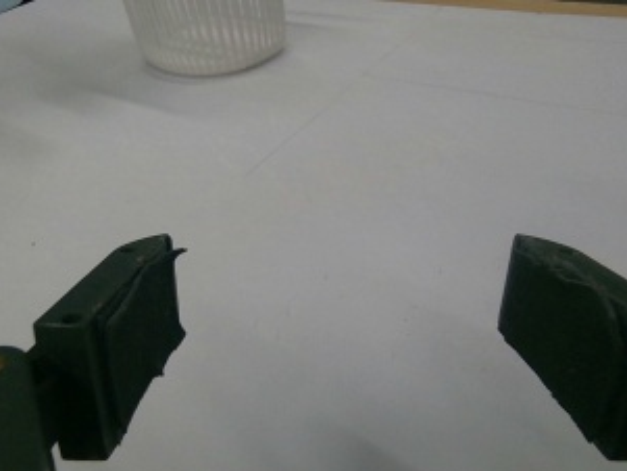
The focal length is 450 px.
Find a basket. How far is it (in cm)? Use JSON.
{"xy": [205, 32], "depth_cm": 31.1}
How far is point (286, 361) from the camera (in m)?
0.158
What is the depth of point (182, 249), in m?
0.197
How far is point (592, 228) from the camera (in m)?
0.186
